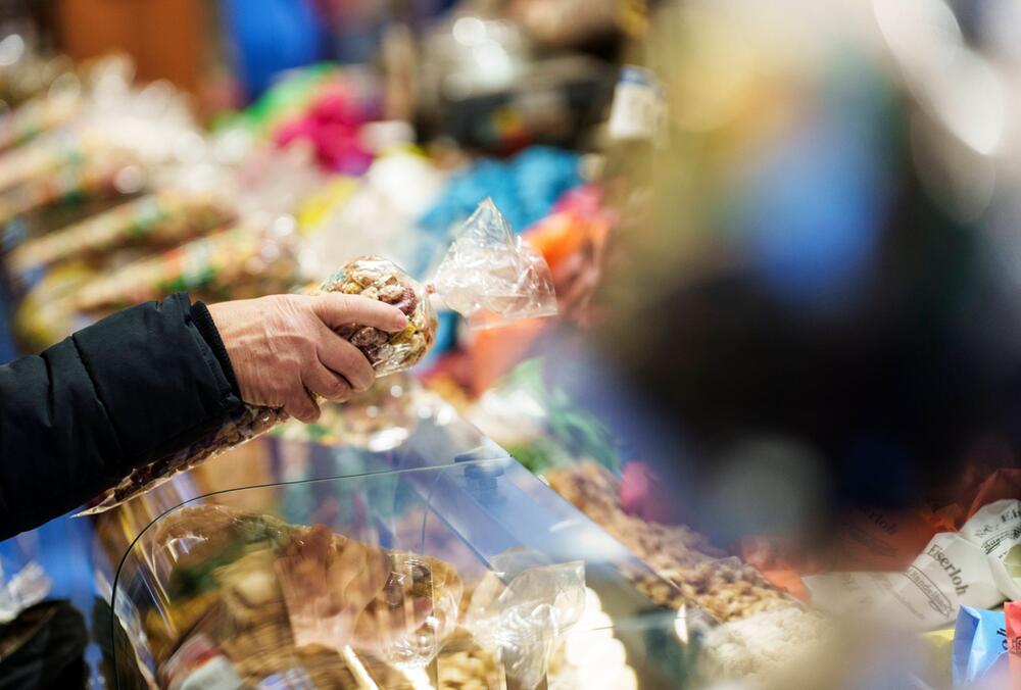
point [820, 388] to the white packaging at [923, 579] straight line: 15.0cm
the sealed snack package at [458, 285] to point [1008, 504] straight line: 40.5cm
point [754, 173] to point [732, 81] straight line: 8.7cm
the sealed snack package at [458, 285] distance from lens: 106.4cm
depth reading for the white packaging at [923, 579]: 98.4cm
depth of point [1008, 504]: 98.5cm
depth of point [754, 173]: 111.4cm
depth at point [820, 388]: 104.4cm
